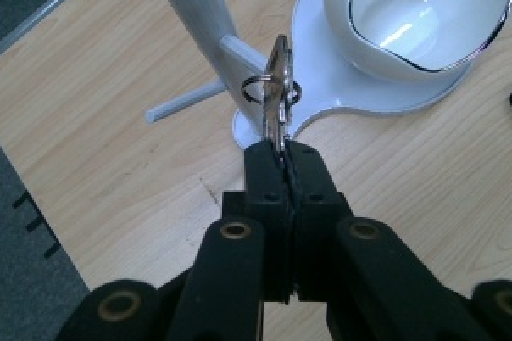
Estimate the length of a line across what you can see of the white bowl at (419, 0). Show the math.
True span ≈ 12.9 cm
Edges: (326, 14), (507, 14)
Apparent span = 507 - 326 = 181 px
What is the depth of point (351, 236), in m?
0.072
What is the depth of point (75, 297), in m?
0.986
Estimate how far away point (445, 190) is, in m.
0.315
